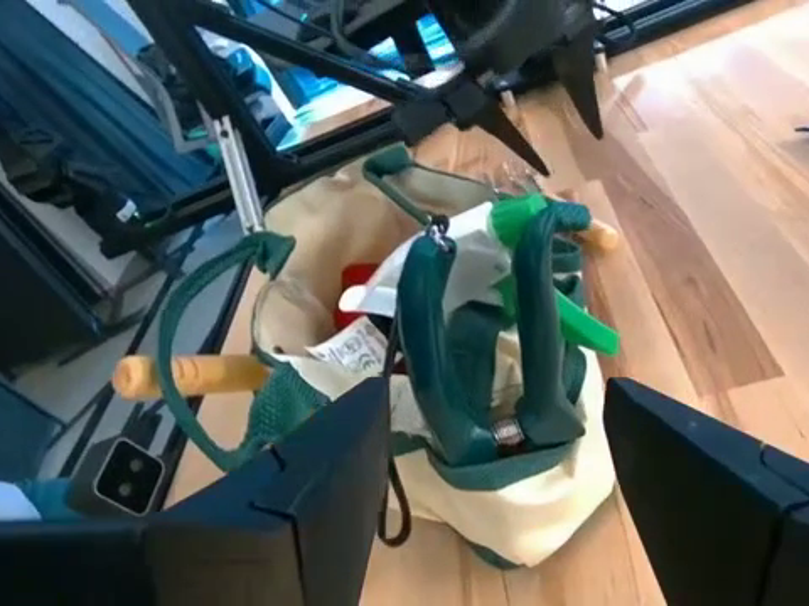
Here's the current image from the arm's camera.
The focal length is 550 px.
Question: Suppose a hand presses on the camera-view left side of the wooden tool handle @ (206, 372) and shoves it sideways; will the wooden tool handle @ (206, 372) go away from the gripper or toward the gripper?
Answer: Toward the gripper.

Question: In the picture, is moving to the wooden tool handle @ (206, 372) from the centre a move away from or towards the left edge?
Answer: Towards.

